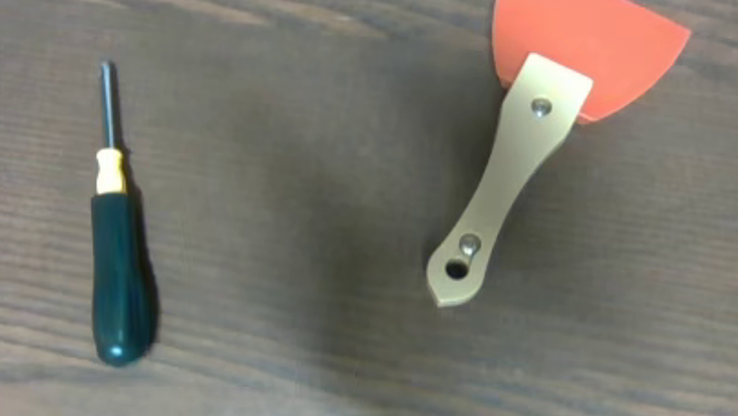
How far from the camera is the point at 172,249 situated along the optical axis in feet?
0.924

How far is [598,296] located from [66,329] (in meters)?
0.241

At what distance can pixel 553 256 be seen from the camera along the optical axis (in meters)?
0.269

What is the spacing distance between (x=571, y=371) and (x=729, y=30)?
20.0 cm

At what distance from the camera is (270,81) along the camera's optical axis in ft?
1.009

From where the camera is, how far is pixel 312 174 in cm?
29.0

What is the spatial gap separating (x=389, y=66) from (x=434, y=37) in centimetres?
2.9

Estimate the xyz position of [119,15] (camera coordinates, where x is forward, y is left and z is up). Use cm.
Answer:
(32.5, 12.9, 9.9)

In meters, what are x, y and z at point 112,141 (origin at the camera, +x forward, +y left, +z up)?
(0.299, 0.123, 0.032)

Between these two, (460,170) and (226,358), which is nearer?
(226,358)

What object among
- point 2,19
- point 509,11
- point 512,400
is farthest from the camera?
point 2,19

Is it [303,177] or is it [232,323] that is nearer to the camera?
[232,323]

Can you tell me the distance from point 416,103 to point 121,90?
14.8 centimetres

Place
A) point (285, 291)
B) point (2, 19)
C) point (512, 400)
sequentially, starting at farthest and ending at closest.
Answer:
point (2, 19) > point (285, 291) > point (512, 400)

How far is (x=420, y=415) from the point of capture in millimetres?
250

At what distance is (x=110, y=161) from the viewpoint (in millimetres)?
286

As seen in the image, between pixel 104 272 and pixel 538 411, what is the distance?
7.77 inches

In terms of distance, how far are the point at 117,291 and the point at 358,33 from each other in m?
0.170

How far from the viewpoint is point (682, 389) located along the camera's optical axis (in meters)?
0.246

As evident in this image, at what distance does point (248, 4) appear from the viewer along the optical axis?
32.3cm

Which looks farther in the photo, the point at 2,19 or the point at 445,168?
the point at 2,19

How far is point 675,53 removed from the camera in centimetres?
28.6

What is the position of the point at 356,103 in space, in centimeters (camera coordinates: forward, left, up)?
(30.1, 0.6, 5.2)
